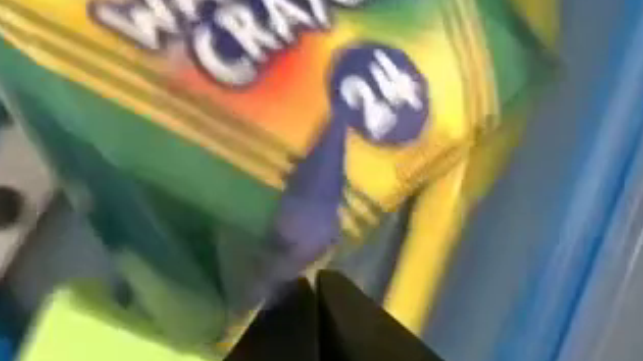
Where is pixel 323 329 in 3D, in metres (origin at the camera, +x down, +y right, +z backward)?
(0.019, 0.000, -0.087)

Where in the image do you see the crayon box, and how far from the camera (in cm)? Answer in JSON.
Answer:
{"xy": [223, 15], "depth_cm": 8.8}

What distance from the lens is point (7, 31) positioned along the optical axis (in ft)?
0.264

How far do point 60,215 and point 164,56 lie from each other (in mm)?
73

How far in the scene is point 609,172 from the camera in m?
0.161

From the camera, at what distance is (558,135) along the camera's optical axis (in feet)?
0.519

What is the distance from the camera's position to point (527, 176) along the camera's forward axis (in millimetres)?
158

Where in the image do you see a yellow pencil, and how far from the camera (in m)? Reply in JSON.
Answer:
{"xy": [448, 237], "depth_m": 0.151}

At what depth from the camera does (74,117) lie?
0.266 ft

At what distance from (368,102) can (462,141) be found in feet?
0.056

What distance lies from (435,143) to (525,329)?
79 millimetres

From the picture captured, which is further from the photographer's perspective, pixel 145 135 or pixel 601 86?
pixel 601 86

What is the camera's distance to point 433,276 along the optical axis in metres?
0.150

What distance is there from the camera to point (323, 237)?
0.295ft

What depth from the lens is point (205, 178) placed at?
0.085 meters

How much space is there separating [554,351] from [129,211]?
0.115 metres

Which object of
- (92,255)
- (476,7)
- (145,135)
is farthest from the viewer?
(92,255)

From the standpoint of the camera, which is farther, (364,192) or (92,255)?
(92,255)

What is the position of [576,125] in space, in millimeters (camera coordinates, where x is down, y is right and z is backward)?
(-12, 57, -159)
